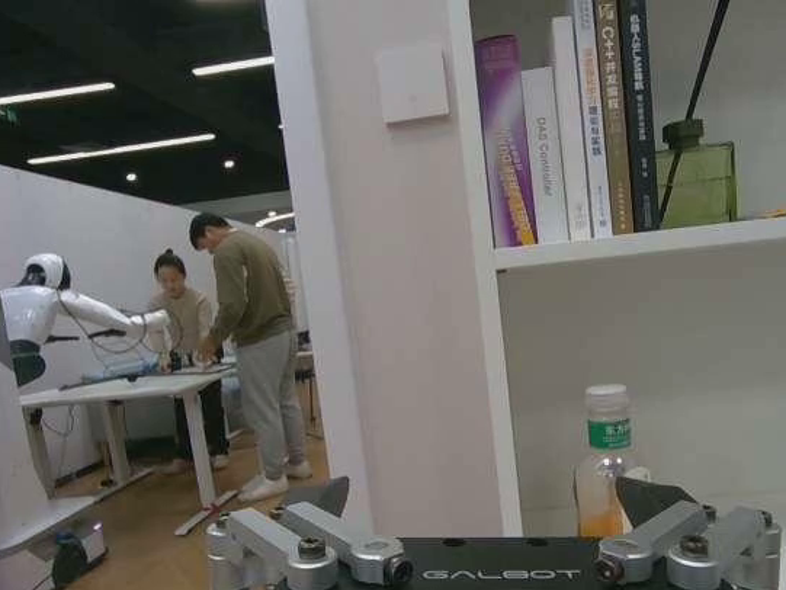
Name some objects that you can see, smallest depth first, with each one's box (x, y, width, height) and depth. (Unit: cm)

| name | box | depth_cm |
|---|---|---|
| black book | [619, 0, 41, 231] | 52.8 |
| brown book | [596, 0, 37, 235] | 53.2 |
| white book | [551, 16, 40, 225] | 53.7 |
| white book | [568, 0, 45, 238] | 53.8 |
| purple book | [475, 35, 63, 212] | 54.8 |
| plastic bottle | [574, 385, 74, 153] | 55.2 |
| white book | [522, 67, 46, 176] | 55.6 |
| green glass diffuser bottle | [657, 118, 81, 112] | 60.1 |
| white wall switch | [376, 44, 73, 81] | 73.4 |
| white desk | [20, 366, 217, 169] | 286.8 |

